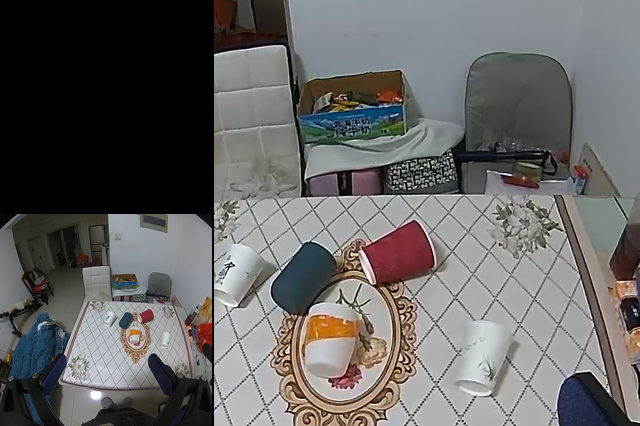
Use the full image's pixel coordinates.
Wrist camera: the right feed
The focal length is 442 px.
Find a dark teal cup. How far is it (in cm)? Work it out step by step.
Location: (303, 287)
Edges: (280, 307), (328, 249)
Apparent span = √((328 − 280)² + (307 − 249)²) = 75 px
Real span ≈ 12.0 cm
Depth = focal length × real span / apparent span = 442 × 12.0 / 75 = 70.7 cm
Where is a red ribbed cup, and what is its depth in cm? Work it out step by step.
Location: (401, 251)
Edges: (366, 276), (433, 240)
Apparent span = √((433 − 366)² + (276 − 240)²) = 76 px
Real span ≈ 12.0 cm
Depth = focal length × real span / apparent span = 442 × 12.0 / 76 = 69.8 cm
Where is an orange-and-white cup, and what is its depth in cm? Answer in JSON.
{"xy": [330, 346], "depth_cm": 58.5}
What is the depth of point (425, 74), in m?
1.441
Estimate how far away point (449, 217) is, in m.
0.844
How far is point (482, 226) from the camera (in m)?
0.826
